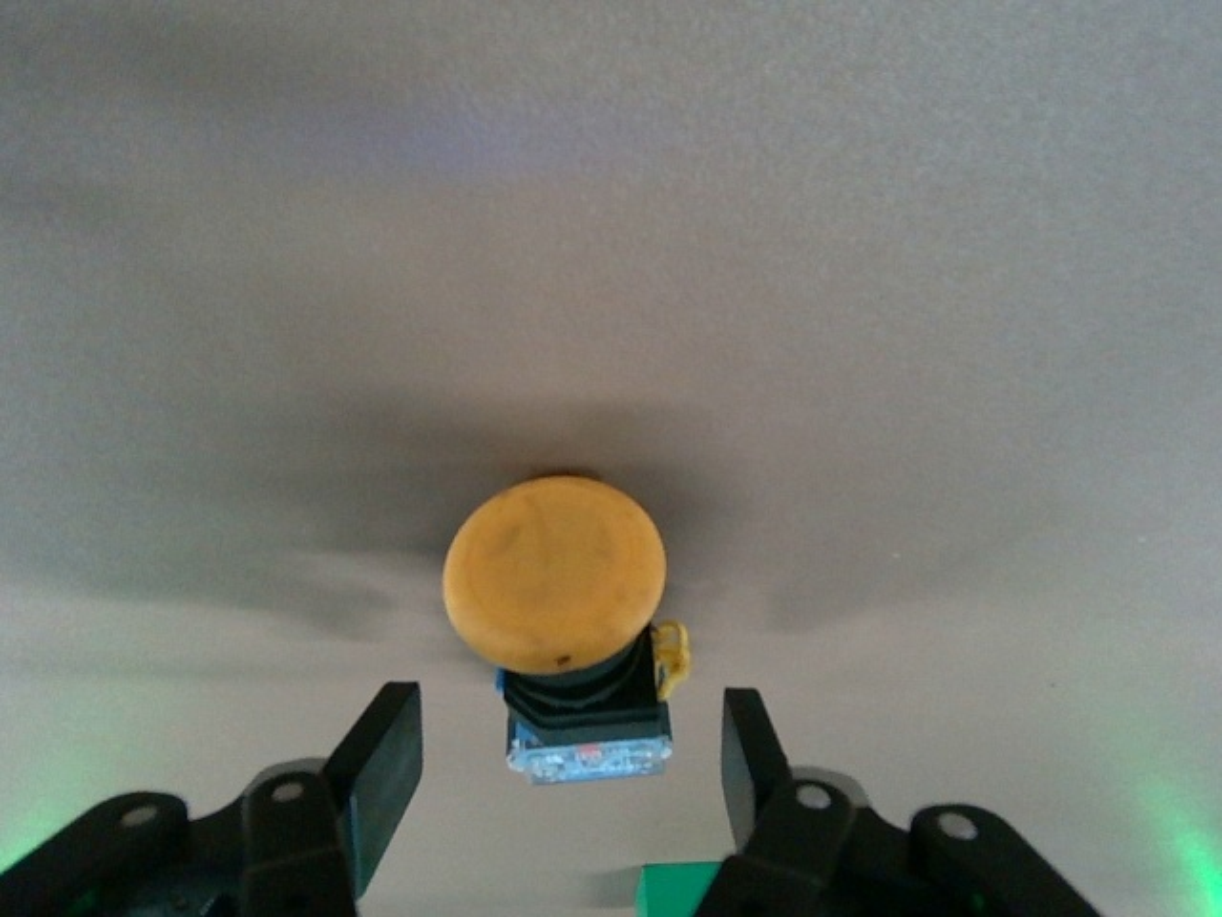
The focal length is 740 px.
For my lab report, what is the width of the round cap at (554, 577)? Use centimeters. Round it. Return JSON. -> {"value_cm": 4}
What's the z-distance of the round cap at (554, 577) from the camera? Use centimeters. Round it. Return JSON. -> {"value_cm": 12}
